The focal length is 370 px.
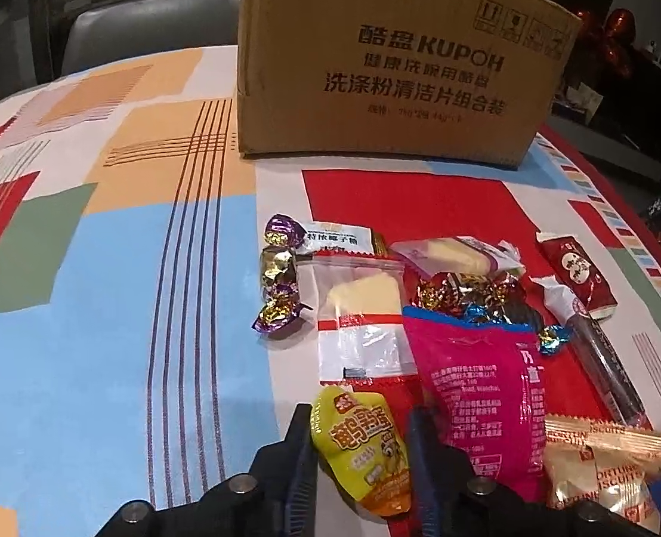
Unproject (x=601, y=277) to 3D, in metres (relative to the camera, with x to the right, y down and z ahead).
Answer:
(0.161, -0.001, 0.176)

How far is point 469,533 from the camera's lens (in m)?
0.056

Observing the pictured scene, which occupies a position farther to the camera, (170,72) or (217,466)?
(170,72)

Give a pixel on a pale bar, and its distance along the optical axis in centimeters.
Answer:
(360, 312), 14.8 centimeters

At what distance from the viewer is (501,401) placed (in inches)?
3.96

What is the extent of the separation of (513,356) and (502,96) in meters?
0.208

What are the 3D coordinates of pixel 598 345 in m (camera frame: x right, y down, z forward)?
(0.131, 0.033, 0.142)

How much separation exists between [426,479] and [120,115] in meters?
0.374

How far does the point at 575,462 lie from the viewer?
92 mm

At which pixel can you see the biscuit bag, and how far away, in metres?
[611, 462], 0.086 metres

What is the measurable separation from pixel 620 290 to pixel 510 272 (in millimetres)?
119

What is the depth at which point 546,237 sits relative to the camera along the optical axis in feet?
0.670

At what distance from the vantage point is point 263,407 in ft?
0.406

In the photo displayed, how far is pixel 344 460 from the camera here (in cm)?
9.4

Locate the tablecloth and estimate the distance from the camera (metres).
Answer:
(68,336), 0.132 metres

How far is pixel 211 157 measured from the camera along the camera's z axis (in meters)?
0.238

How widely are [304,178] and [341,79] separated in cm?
6.8

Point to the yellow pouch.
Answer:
(363, 459)

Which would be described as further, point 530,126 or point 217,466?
point 530,126

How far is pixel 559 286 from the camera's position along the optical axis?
0.543 feet

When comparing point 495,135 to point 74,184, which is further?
point 495,135
